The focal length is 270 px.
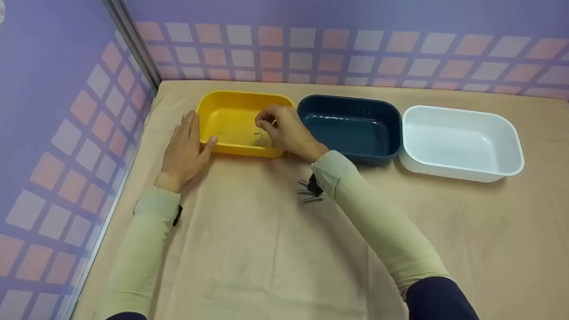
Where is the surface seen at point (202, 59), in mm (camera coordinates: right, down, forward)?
(-228, -278, 761)

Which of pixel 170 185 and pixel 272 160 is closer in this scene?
pixel 170 185

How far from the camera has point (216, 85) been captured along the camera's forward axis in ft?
2.68

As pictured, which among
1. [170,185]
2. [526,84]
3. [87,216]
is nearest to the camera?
[170,185]

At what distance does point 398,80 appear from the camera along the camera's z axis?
0.77 m

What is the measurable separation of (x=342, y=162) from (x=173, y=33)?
543mm

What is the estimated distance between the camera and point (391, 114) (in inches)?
28.96

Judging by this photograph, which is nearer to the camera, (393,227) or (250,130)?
(393,227)

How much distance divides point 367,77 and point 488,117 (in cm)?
29.5

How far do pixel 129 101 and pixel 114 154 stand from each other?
0.15 meters

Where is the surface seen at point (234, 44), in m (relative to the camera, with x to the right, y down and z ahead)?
(-0.129, -0.297, 0.712)

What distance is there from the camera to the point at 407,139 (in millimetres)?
642

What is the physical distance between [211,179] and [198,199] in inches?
2.31

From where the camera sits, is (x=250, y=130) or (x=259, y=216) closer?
(x=259, y=216)

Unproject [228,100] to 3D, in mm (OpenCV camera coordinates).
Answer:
(-152, -161, 738)

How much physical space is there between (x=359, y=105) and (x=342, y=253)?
39.6cm

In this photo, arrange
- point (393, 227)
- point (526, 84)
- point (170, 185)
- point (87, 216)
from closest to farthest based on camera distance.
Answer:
1. point (393, 227)
2. point (170, 185)
3. point (87, 216)
4. point (526, 84)

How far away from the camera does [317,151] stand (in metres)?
0.52

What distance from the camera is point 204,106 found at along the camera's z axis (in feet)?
2.42

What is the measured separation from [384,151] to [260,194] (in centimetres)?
31.8

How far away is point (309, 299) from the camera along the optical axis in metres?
0.53

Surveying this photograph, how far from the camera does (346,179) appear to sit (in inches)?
18.83

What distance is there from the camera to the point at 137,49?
2.334 ft
